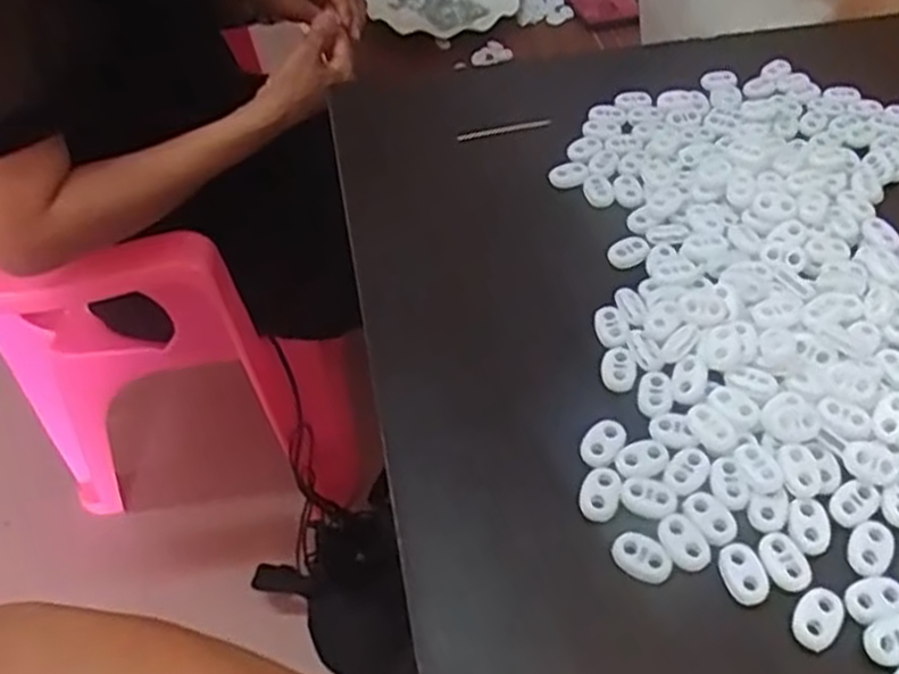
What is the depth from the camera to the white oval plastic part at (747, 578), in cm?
31.0
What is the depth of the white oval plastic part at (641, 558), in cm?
31.6
